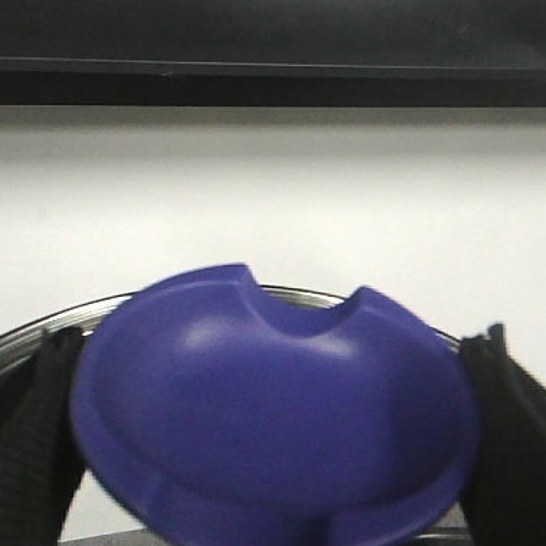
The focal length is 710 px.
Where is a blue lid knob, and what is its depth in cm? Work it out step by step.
Location: (249, 421)
Edge pixels: (71, 409), (476, 409)
Size in pixels = 476 − 71 = 405 px
Real size ≈ 5.7 cm
Depth = focal length × real size / size in pixels = 710 × 5.7 / 405 = 10.0 cm
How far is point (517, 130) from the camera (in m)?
0.476
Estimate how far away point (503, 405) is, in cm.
10.1
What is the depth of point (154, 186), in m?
0.412
